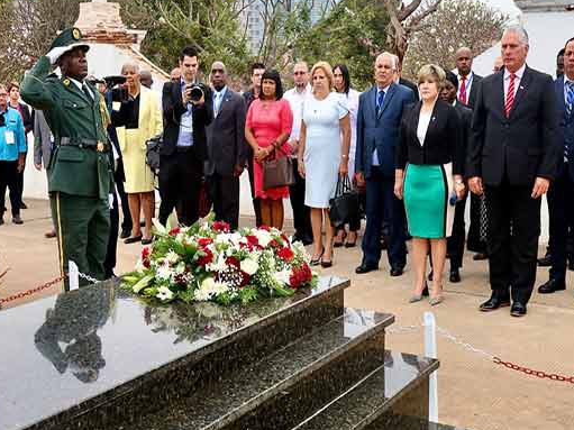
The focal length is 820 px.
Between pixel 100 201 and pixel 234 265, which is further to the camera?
pixel 100 201

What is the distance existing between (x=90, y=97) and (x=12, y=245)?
4.06m

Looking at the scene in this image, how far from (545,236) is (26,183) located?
8216mm

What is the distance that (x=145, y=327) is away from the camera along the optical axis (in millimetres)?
3580

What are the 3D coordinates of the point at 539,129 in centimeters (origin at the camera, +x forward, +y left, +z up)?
(617, -191, 65)

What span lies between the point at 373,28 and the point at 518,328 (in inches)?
739

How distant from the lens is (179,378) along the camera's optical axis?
124 inches

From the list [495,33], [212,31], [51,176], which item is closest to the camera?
[51,176]

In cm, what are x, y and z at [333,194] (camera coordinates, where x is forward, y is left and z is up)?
(797, -45, 20)

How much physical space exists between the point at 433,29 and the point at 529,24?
21.9m

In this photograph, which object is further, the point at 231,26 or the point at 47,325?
the point at 231,26

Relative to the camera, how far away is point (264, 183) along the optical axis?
8.27 meters

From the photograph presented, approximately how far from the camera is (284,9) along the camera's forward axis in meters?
22.2

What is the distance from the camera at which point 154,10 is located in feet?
123

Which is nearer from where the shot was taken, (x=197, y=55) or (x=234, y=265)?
(x=234, y=265)

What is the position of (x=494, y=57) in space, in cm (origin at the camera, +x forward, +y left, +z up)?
(897, -228, 173)

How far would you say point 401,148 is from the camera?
6783 millimetres

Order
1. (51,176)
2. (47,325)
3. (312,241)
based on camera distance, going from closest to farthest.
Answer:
1. (47,325)
2. (51,176)
3. (312,241)

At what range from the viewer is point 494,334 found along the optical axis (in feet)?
19.1

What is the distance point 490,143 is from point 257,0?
56.2 ft

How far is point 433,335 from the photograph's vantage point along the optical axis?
431cm

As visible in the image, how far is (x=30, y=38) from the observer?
30.3m

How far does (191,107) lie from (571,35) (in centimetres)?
400
